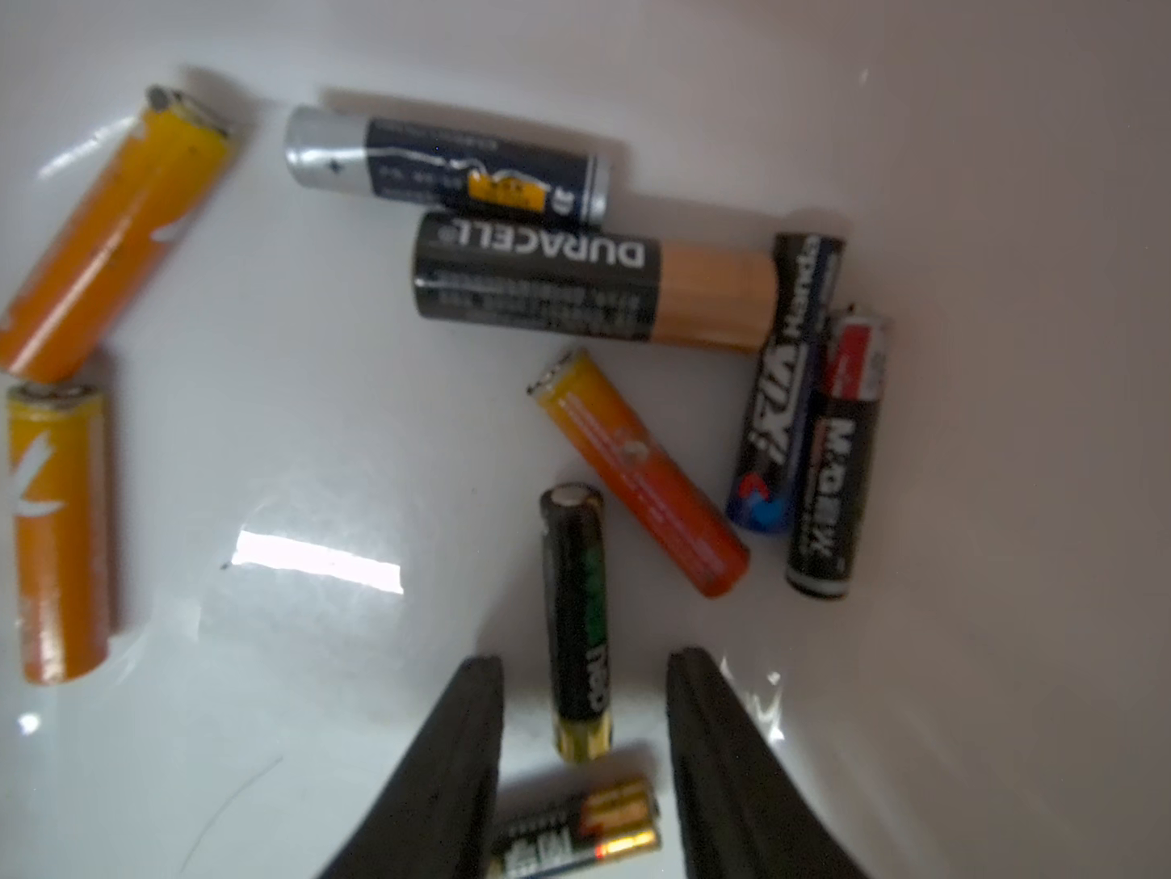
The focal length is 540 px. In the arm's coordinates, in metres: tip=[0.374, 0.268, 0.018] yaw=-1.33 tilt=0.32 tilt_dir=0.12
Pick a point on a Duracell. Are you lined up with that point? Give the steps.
Duracell: at (587, 279)
Spot straight below the gripper: (582, 697)
Offset right in the image ≈ -0.001 m
Offset up in the image ≈ 0.066 m
Image right, in the arm's axes = (cos(yaw), sin(yaw)) = (cos(-1.33), sin(-1.33)) = (0.238, -0.971)
Image up, in the arm's axes = (-sin(yaw), cos(yaw)) = (0.971, 0.238)
Move = offset right · image right + offset up · image up = -0.001 · (0.238, -0.971) + 0.066 · (0.971, 0.238) = (0.064, 0.017) m
New position = tip + move = (0.374, 0.268) + (0.064, 0.017) = (0.438, 0.285) m
Length of the move = √(0.064² + 0.017²) = 0.066 m
Lined up (within 0.02 m)? 0.066 ≥ 0.02, so no
